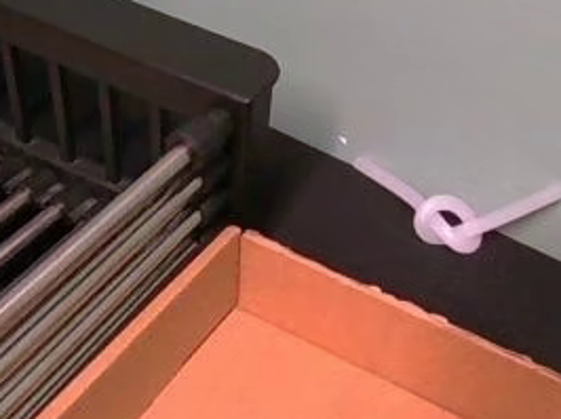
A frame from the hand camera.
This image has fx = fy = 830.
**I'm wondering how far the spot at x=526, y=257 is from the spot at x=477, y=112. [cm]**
Roughly 6.9 cm

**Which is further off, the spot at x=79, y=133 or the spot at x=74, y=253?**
The spot at x=79, y=133

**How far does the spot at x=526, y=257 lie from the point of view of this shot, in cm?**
Roughly 35.8 cm

